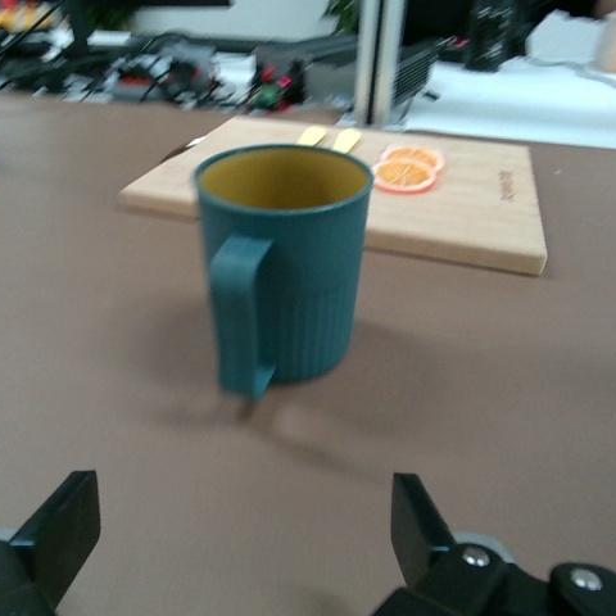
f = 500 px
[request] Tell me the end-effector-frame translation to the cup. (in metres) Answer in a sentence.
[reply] The move is 0.013 m to the right, 0.076 m up and 0.051 m forward.
